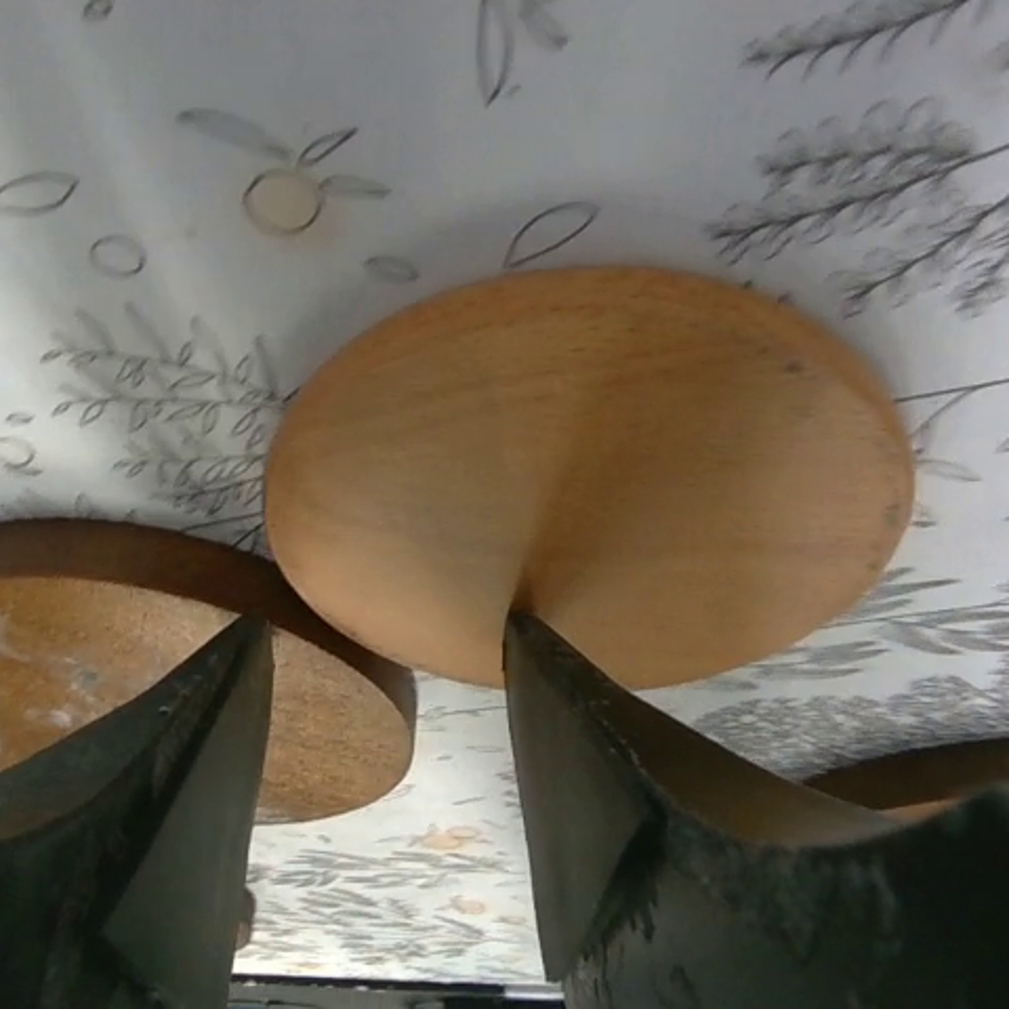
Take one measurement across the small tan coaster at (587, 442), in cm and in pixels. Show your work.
Real size ≈ 8.5 cm
Opposite edges: (268, 467), (915, 484)
Size in the image = √((915 - 268)² + (484 - 467)²) = 647 px
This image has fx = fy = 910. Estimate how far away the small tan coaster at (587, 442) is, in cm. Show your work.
Depth = focal length × real size / size in the image = 910 × 8.5 / 647 = 12.0 cm
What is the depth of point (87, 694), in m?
0.174
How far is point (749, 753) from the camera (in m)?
0.195
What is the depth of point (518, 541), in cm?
13.2
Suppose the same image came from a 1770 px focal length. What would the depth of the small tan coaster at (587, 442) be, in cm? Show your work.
Depth = focal length × real size / size in the image = 1770 × 8.5 / 647 = 23.3 cm
